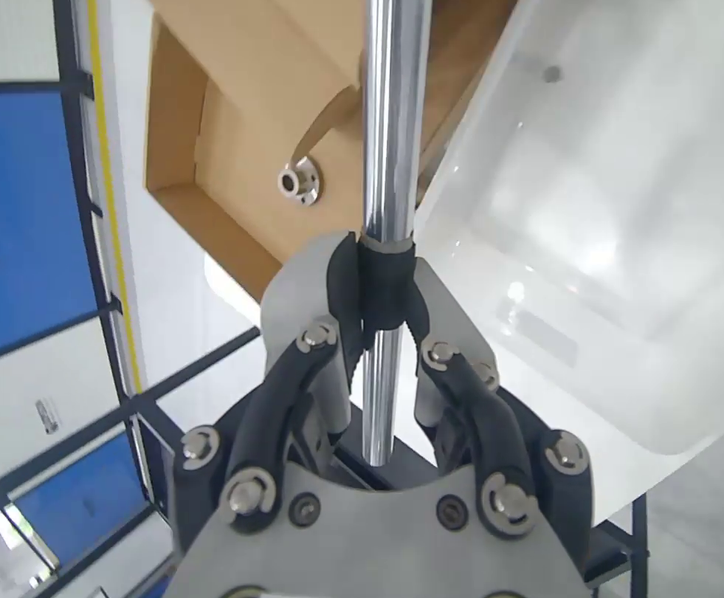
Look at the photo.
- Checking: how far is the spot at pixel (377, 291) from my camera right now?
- Close to 12.2 cm.
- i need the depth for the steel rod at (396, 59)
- It's roughly 8.5 cm from the lens.
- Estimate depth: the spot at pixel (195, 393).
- Estimated at 214.0 cm.
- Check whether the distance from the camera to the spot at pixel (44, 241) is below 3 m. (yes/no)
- yes
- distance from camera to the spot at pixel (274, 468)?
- 6.9 cm, roughly.
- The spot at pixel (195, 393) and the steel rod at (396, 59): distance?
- Just about 237.1 cm.
